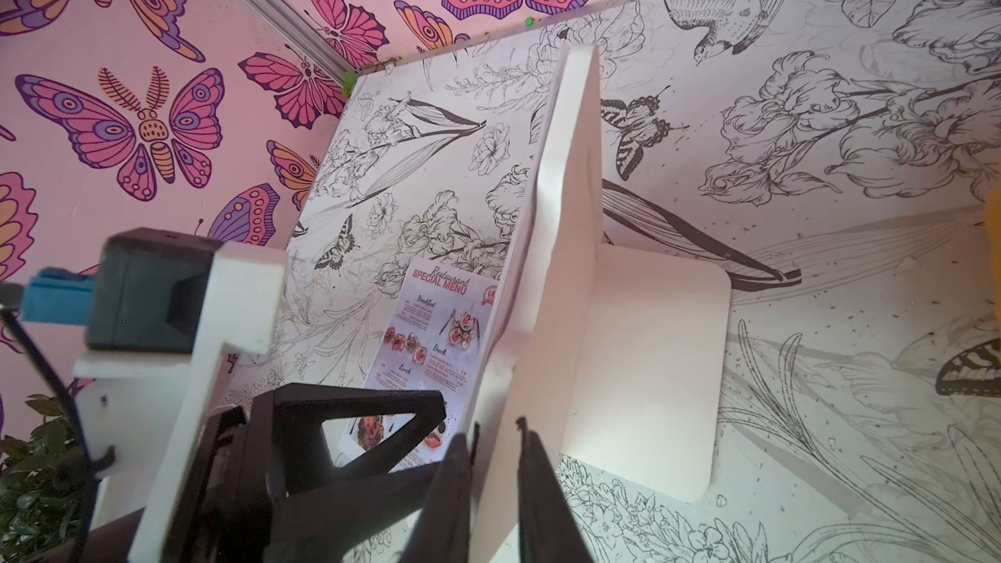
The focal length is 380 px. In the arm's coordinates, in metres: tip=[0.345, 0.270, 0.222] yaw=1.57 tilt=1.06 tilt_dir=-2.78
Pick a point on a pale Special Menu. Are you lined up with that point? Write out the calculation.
Pale Special Menu: pixel (429, 356)
Going straight down, the gripper lands at: (499, 456)
Error right in the image ≈ -0.204 m
Error up in the image ≈ 0.084 m
Image right, in the arm's axes = (cos(yaw), sin(yaw)) = (cos(1.57), sin(1.57)) = (0.001, 1.000)
Image up, in the arm's axes = (-sin(yaw), cos(yaw)) = (-1.000, 0.001)
Move = error right · image right + error up · image up = -0.204 · (0.001, 1.000) + 0.084 · (-1.000, 0.001) = (-0.084, -0.204) m
Target = tip + move = (0.345, 0.270) + (-0.084, -0.204) = (0.261, 0.066) m
Length of the move = √((-0.084)² + (-0.204)²) = 0.221 m
Lined up (within 0.02 m)? 0.221 ≥ 0.02, so no
